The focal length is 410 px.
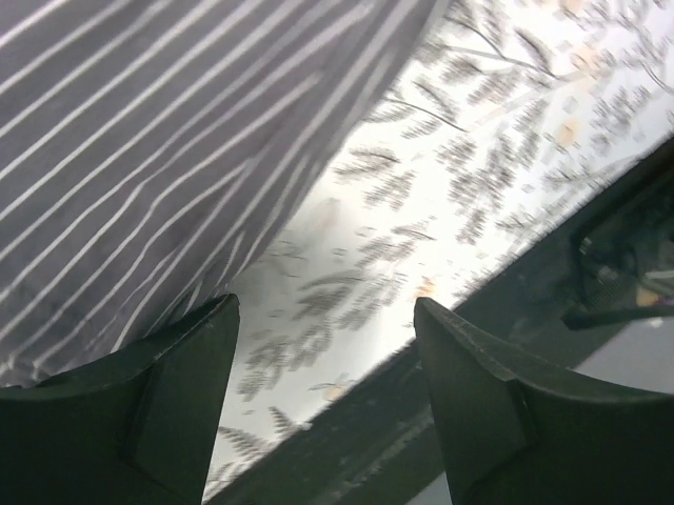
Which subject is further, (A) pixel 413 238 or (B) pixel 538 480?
(A) pixel 413 238

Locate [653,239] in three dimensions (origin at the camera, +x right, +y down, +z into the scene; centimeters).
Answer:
(20.0, -1.0, 25.1)

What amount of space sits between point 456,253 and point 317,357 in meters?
0.079

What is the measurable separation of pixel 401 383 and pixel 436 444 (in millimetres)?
67

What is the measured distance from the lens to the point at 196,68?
116mm

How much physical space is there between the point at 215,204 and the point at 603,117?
7.33 inches

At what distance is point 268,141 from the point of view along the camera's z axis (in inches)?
5.20

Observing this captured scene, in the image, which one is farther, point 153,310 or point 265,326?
point 265,326

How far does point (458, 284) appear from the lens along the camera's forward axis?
0.200 m

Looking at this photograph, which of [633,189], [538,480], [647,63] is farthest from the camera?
[633,189]

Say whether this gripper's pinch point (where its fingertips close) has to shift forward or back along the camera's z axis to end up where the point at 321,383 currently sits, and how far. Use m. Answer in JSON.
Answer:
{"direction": "forward", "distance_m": 0.039}

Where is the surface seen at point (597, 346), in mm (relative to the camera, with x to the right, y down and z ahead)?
(190, 64, 288)

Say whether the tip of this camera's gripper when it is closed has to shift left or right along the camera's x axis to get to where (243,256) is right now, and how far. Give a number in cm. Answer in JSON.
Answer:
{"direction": "left", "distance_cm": 2.8}

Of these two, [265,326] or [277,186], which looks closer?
[277,186]

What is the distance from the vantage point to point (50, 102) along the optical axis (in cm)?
10.5

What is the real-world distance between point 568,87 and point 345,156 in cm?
11.0

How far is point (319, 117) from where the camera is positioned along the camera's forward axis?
136mm

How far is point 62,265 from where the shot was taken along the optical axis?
120mm

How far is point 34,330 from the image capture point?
124 millimetres

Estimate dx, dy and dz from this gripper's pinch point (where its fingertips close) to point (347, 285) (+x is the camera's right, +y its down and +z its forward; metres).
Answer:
(0.009, -0.006, 0.022)

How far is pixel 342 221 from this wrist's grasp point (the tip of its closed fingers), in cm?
3.3

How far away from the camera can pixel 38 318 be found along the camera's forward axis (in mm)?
123

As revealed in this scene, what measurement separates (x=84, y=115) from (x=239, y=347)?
0.095 meters

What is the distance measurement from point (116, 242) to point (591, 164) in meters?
0.216

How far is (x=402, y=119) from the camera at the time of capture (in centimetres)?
15.0

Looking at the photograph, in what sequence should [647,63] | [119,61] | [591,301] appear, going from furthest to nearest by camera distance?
[591,301] > [647,63] > [119,61]

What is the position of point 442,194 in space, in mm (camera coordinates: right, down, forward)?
(48, -26, 173)
